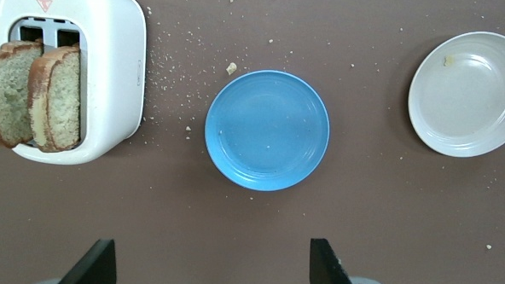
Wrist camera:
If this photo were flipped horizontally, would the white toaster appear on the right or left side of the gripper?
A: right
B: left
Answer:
A: right
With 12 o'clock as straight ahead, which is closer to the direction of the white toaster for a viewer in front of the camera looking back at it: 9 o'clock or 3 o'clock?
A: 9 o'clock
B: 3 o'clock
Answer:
B: 3 o'clock
